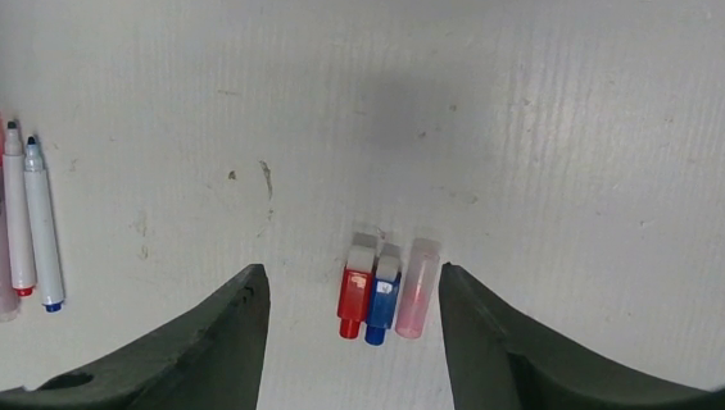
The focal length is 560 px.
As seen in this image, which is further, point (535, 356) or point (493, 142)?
point (493, 142)

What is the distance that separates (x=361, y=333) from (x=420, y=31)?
0.137m

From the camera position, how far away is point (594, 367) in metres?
0.080

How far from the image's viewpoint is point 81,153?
25.7cm

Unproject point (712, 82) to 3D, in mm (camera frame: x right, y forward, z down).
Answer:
(134, 211, -47)

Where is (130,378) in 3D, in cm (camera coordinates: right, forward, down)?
(-3.1, 7.3, 2.3)

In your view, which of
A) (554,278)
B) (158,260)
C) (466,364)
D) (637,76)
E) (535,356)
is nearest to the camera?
(535,356)

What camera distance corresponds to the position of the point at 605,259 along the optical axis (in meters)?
0.234

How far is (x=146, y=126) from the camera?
0.816ft

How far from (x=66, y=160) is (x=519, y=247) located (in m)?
0.211

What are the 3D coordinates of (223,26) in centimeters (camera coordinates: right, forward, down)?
(-5.8, 23.3, -7.5)

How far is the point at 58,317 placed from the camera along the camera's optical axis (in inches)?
11.06

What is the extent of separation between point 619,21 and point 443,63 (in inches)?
2.67

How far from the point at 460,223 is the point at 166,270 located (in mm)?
141

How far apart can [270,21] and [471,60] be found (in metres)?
0.084

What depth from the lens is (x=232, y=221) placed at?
0.835 feet

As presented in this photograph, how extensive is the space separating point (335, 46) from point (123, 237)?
0.136 m

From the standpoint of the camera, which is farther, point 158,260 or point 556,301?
point 158,260

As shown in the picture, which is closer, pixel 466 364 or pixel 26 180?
pixel 466 364

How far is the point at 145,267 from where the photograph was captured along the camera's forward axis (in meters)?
0.267

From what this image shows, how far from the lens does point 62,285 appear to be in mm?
274

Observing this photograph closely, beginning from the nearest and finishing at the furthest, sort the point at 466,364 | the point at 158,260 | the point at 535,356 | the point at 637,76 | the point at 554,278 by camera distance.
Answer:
the point at 535,356, the point at 466,364, the point at 637,76, the point at 554,278, the point at 158,260

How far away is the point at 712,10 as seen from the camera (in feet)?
0.674
